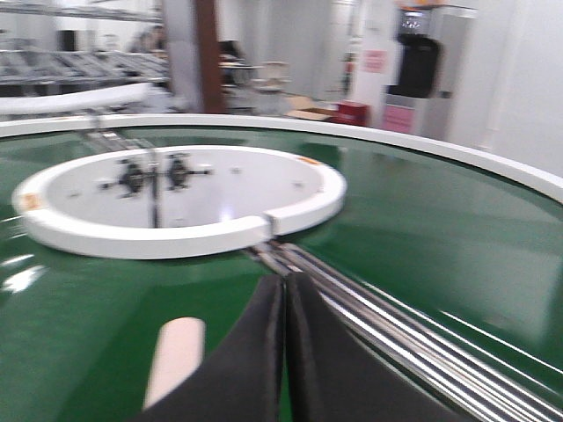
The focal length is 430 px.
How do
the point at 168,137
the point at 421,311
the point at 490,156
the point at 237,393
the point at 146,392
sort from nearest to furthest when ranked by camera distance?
the point at 237,393
the point at 146,392
the point at 421,311
the point at 490,156
the point at 168,137

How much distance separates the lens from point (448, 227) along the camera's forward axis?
827 millimetres

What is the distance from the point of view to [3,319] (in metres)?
0.505

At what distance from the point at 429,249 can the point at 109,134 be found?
1147mm

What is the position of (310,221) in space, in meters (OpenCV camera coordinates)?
(0.049, 0.043, 0.774)

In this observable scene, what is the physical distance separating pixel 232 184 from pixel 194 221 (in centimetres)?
15.1

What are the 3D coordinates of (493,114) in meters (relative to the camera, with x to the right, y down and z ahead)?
(1.626, -0.638, 3.391)

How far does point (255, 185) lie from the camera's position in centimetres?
117.4

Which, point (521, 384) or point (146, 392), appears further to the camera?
point (521, 384)

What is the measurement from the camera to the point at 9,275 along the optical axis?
23.39 inches

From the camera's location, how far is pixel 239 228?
2.238ft

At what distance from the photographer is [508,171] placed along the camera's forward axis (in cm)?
116.7

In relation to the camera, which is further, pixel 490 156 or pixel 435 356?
pixel 490 156

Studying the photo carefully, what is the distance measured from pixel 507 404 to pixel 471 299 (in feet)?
0.613

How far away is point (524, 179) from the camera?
3.653ft

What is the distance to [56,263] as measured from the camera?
628 mm

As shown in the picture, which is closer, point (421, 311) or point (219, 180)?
point (421, 311)

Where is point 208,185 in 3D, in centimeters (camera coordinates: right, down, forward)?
(-20.1, -3.0, 118.8)

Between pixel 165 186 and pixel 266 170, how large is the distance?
269 millimetres

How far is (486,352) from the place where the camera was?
0.488m

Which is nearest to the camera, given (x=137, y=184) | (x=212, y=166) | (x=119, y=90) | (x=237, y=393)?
(x=237, y=393)

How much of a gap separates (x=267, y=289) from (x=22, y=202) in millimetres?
765

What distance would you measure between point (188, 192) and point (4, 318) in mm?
696
